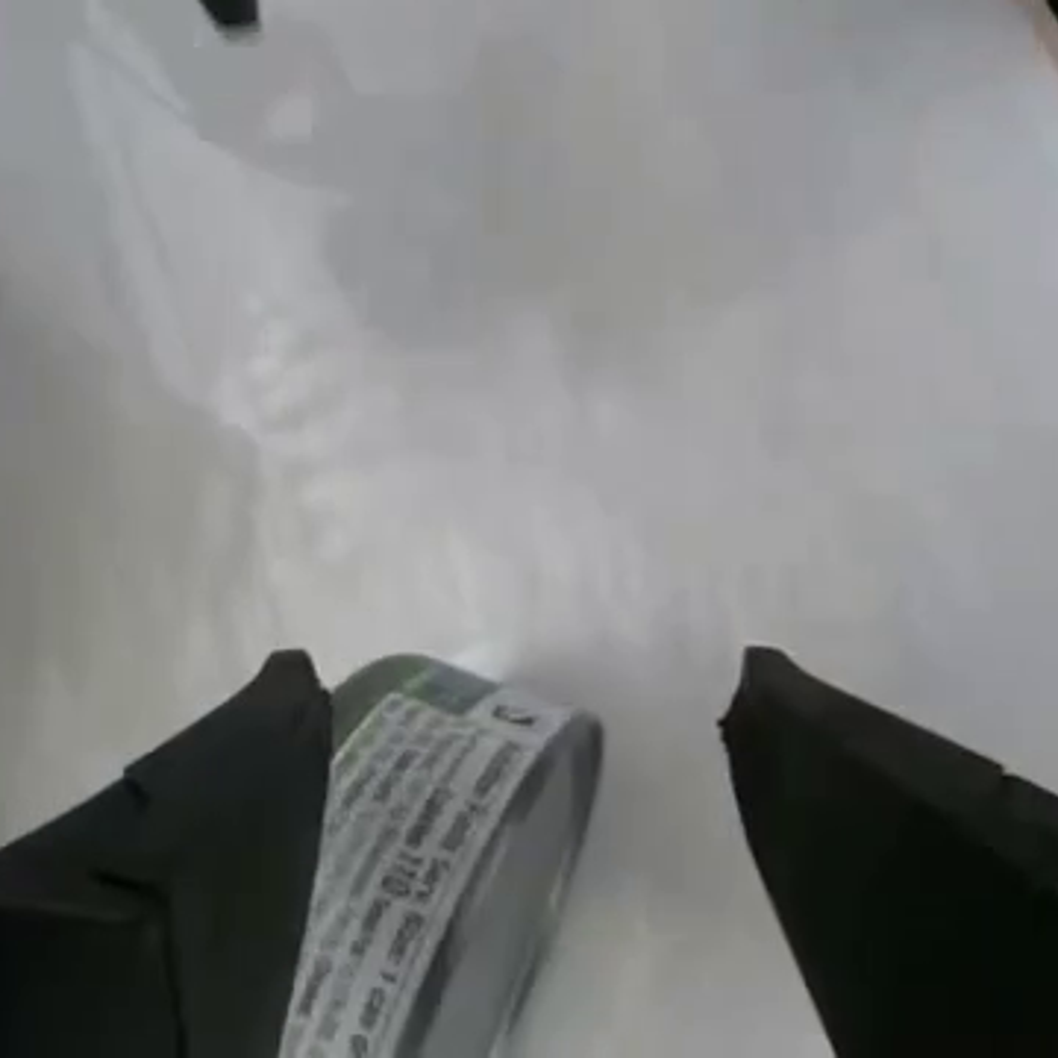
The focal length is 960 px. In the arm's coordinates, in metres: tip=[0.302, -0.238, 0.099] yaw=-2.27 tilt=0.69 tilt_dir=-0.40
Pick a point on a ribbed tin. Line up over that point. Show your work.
Ribbed tin: at (436, 853)
Spot straight below the gripper: (591, 761)
Gap right in the image ≈ -0.018 m
Gap up in the image ≈ -0.018 m
Image right, in the arm's axes = (cos(yaw), sin(yaw)) = (cos(-2.27), sin(-2.27)) = (-0.644, -0.765)
Image up, in the arm's axes = (-sin(yaw), cos(yaw)) = (0.765, -0.644)
Move = gap right × image right + gap up × image up = -0.018 × (-0.644, -0.765) + (-0.018) × (0.765, -0.644) = (-0.002, 0.025) m
Target = tip + move = (0.302, -0.238) + (-0.002, 0.025) = (0.300, -0.213) m
Length of the move = √((-0.002)² + 0.025²) = 0.025 m
Lined up to begin with (within 0.02 m)? 0.025 ≥ 0.02, so no
